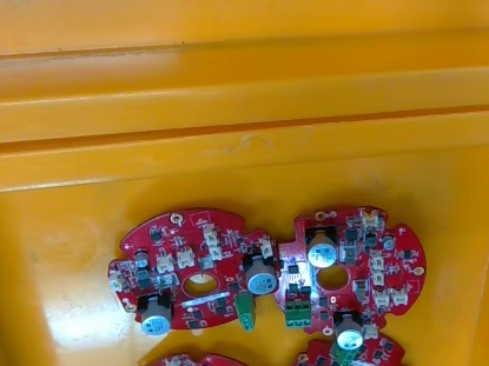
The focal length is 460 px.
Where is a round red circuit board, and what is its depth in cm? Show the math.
Location: (172, 255)
Edges: (108, 269), (276, 269)
Size in pixels = 276 - 108 = 168 px
Actual size ≈ 8.9 cm
Distance from the camera = focal length × actual size / size in pixels = 460 × 8.9 / 168 = 24.4 cm
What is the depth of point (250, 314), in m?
0.26
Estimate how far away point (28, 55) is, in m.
0.21
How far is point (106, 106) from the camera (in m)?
0.16
